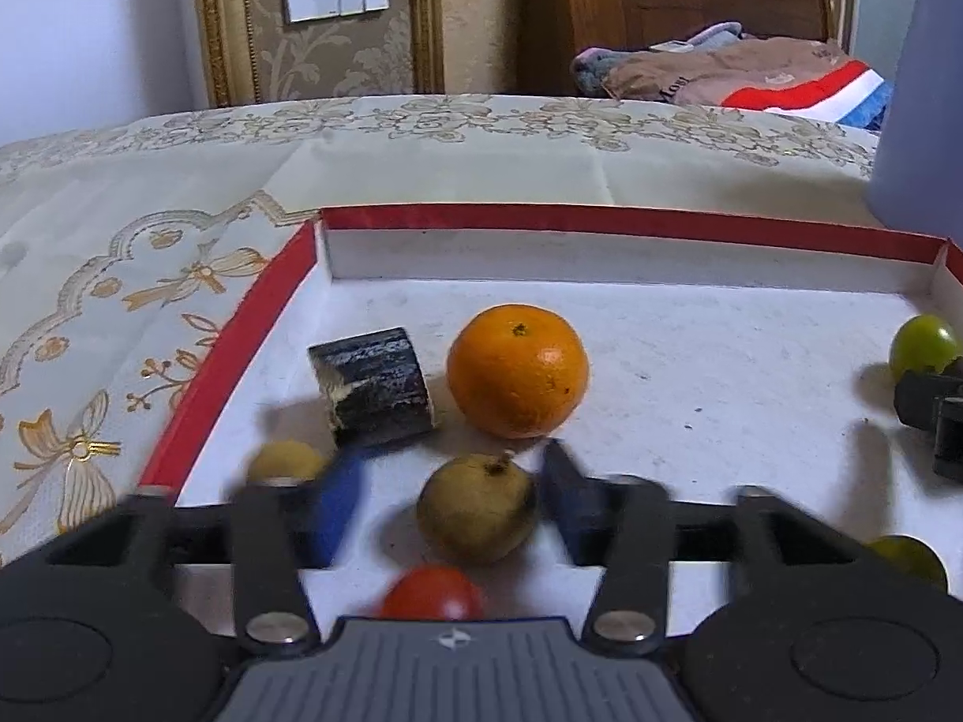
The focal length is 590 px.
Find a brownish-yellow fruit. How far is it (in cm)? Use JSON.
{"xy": [477, 517], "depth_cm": 13.5}
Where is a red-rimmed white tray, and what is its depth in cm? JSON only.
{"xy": [237, 331], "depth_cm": 18.2}
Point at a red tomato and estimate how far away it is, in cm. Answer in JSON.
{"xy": [430, 592], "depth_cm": 11.7}
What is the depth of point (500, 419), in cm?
17.0
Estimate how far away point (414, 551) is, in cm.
15.0
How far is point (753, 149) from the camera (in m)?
0.42
